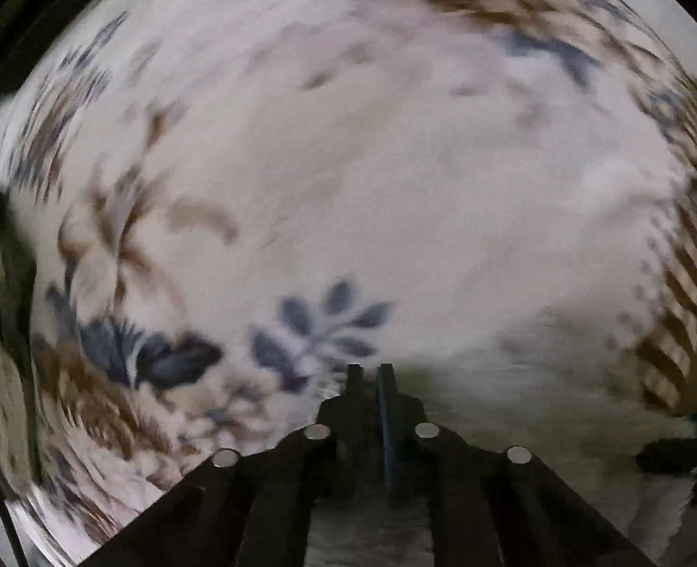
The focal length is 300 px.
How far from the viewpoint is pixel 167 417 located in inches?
5.01

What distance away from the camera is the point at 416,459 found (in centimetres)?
7.4

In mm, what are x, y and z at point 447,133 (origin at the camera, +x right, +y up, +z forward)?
(38, 60, 103)

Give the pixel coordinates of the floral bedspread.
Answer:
(363, 182)

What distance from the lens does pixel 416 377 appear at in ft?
0.363

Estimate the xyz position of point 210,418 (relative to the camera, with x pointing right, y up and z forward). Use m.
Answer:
(-0.069, -0.065, 0.125)

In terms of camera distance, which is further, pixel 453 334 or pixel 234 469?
pixel 453 334

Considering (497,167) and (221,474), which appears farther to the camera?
(497,167)

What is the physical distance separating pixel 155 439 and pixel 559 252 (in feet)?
0.734

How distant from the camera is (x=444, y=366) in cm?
11.0

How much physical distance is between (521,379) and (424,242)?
0.069 meters

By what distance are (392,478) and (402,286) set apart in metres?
0.068

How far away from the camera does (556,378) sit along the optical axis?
100 millimetres

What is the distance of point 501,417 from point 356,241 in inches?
3.65

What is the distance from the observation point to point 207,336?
122 mm

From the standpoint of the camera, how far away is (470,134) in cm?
10.3

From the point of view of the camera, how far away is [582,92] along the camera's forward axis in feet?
0.315
